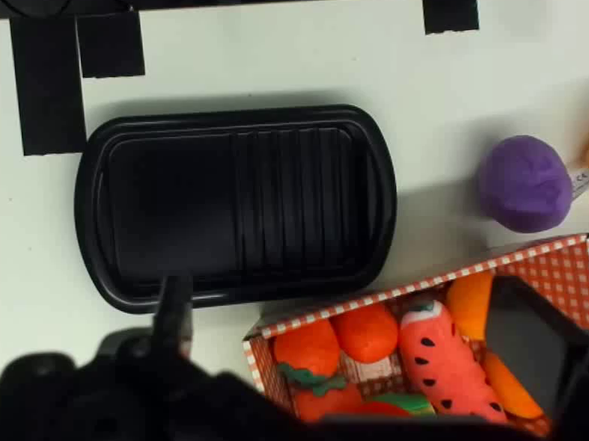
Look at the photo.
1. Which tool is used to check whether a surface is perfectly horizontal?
A spirit level
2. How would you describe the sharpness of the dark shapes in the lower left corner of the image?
Blurry and out of focus
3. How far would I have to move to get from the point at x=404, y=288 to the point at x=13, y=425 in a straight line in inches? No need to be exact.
14 inches
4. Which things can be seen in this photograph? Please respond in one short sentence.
A black tray, a purple round object, and a red-and-white checkered box of colorful toy-like food items are on a white surface, with dark gripper parts at the edge.
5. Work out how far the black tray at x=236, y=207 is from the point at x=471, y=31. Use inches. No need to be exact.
10 inches
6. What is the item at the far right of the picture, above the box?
A purple, roundish object
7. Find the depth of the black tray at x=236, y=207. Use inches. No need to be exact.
18 inches
